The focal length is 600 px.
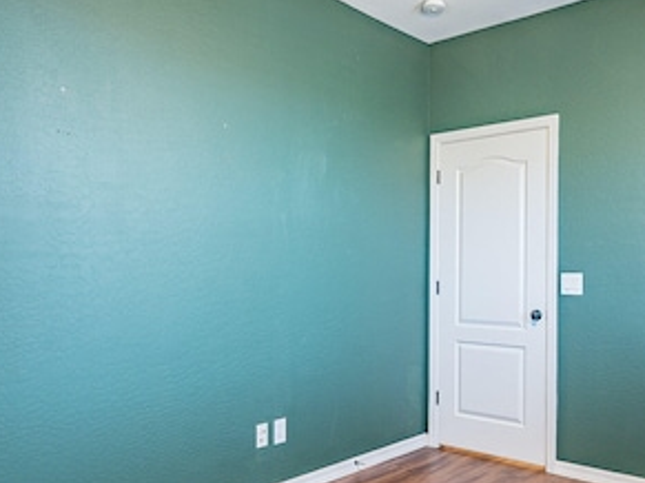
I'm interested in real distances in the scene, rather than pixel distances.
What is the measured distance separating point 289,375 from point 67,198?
145cm

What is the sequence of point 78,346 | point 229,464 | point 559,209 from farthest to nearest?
point 559,209 > point 229,464 > point 78,346

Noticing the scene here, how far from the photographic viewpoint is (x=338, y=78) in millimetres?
3624

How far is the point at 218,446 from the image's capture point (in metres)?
2.89

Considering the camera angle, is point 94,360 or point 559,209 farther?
point 559,209

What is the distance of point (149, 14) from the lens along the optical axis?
9.07 feet

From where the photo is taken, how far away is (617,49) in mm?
3387

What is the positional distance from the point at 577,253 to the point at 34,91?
2907 mm

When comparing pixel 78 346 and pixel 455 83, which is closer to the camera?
pixel 78 346

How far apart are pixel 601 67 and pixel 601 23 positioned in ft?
0.84

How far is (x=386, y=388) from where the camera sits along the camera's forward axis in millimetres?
3835

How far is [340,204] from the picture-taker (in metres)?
3.59

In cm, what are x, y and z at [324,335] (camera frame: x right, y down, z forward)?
(2, 55, 344)

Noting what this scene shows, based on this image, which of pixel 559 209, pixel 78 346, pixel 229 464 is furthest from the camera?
pixel 559 209

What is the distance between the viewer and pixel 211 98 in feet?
9.76

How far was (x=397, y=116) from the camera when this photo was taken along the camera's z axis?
404 centimetres

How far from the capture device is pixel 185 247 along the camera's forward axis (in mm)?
2828

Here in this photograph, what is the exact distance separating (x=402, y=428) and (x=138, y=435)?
6.32 feet

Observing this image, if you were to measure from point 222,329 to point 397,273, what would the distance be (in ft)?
4.71

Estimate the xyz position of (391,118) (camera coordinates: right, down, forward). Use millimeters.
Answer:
(466, -802, 3984)

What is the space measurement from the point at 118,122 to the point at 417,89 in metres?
2.26

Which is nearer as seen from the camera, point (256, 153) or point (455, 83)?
point (256, 153)

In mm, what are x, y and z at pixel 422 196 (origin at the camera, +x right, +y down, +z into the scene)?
(710, -309, 4182)
